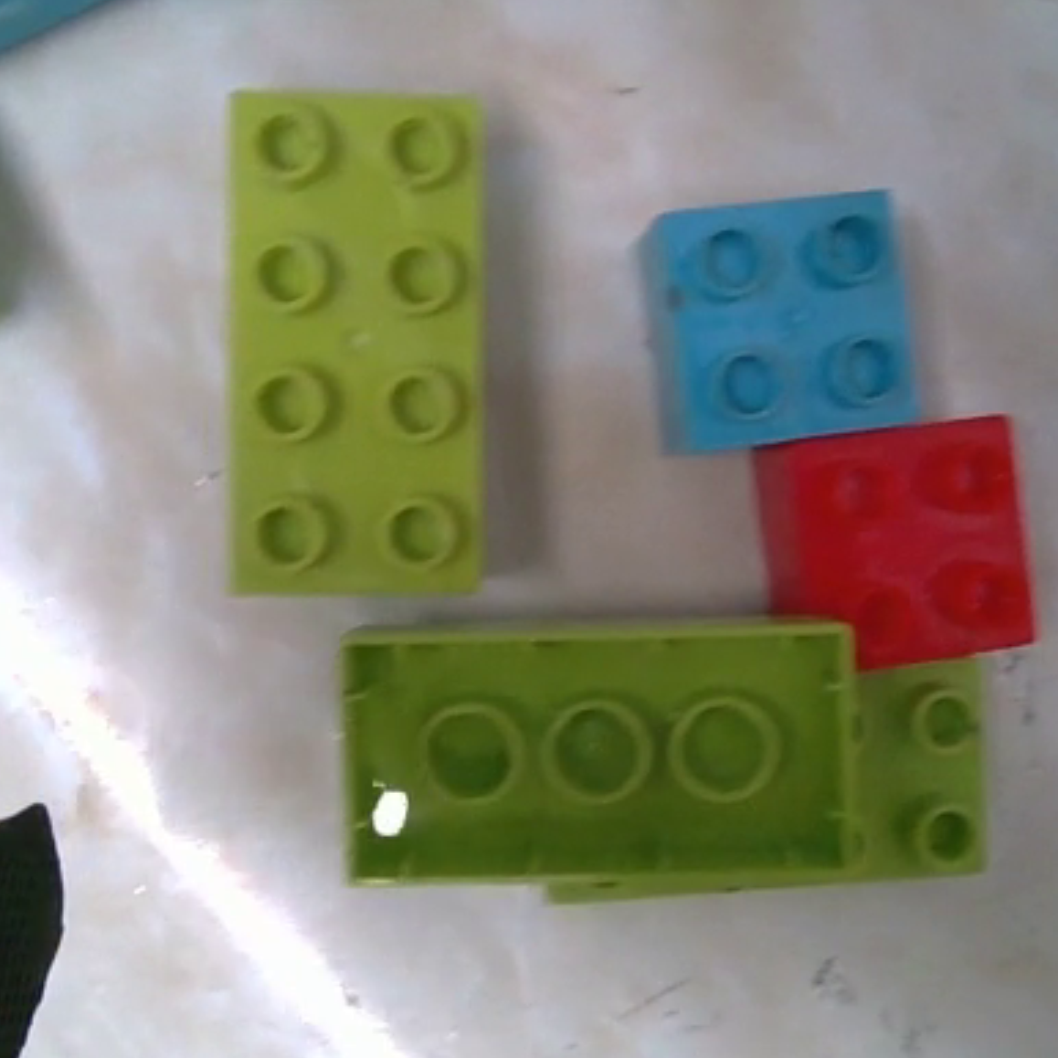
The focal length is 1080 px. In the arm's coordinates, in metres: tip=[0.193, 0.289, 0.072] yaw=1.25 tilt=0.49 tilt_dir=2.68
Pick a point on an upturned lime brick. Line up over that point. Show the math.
Upturned lime brick: at (601, 752)
Going straight down, the gripper lands at: (538, 755)
Gap right in the picture ≈ 0.007 m
Gap up in the picture ≈ 0.000 m
Picture right, in the arm's axes = (cos(yaw), sin(yaw)) = (cos(1.25), sin(1.25)) = (0.315, 0.949)
Picture up, in the arm's axes = (-sin(yaw), cos(yaw)) = (-0.949, 0.315)
Move = gap right × picture right + gap up × picture up = 0.007 × (0.315, 0.949) + 0.000 × (-0.949, 0.315) = (0.002, 0.007) m
Goal = tip + move = (0.193, 0.289) + (0.002, 0.007) = (0.195, 0.296) m
Length of the move = √(0.002² + 0.007²) = 0.007 m
Lined up before the move (within 0.02 m)? 0.007 < 0.02, so yes
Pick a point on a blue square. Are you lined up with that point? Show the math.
Blue square: at (785, 319)
Going straight down, the gripper lands at: (538, 755)
Gap right in the picture ≈ 0.032 m
Gap up in the picture ≈ 0.056 m
Picture right, in the arm's axes = (cos(yaw), sin(yaw)) = (cos(1.25), sin(1.25)) = (0.315, 0.949)
Picture up, in the arm's axes = (-sin(yaw), cos(yaw)) = (-0.949, 0.315)
Move = gap right × picture right + gap up × picture up = 0.032 × (0.315, 0.949) + 0.056 × (-0.949, 0.315) = (-0.043, 0.048) m
Goal = tip + move = (0.193, 0.289) + (-0.043, 0.048) = (0.150, 0.337) m
Length of the move = √((-0.043)² + 0.048²) = 0.064 m
Lined up (within 0.02 m)? 0.064 ≥ 0.02, so no
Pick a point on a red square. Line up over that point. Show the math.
Red square: at (897, 533)
Going straight down, the gripper lands at: (538, 755)
Gap right in the picture ≈ 0.049 m
Gap up in the picture ≈ 0.028 m
Picture right, in the arm's axes = (cos(yaw), sin(yaw)) = (cos(1.25), sin(1.25)) = (0.315, 0.949)
Picture up, in the arm's axes = (-sin(yaw), cos(yaw)) = (-0.949, 0.315)
Move = gap right × picture right + gap up × picture up = 0.049 × (0.315, 0.949) + 0.028 × (-0.949, 0.315) = (-0.011, 0.055) m
Goal = tip + move = (0.193, 0.289) + (-0.011, 0.055) = (0.182, 0.344) m
Length of the move = √((-0.011)² + 0.055²) = 0.056 m
Lined up before the move (within 0.02 m)? 0.056 ≥ 0.02, so no
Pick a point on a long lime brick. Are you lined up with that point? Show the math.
Long lime brick: at (357, 341)
Going straight down, the gripper lands at: (538, 755)
Gap right in the picture ≈ -0.023 m
Gap up in the picture ≈ 0.053 m
Picture right, in the arm's axes = (cos(yaw), sin(yaw)) = (cos(1.25), sin(1.25)) = (0.315, 0.949)
Picture up, in the arm's axes = (-sin(yaw), cos(yaw)) = (-0.949, 0.315)
Move = gap right × picture right + gap up × picture up = -0.023 × (0.315, 0.949) + 0.053 × (-0.949, 0.315) = (-0.058, -0.005) m
Goal = tip + move = (0.193, 0.289) + (-0.058, -0.005) = (0.135, 0.284) m
Length of the move = √((-0.058)² + (-0.005)²) = 0.058 m
Lined up (within 0.02 m)? 0.058 ≥ 0.02, so no
